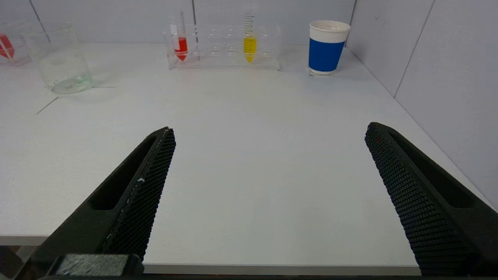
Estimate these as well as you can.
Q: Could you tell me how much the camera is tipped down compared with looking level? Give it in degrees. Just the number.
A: 38
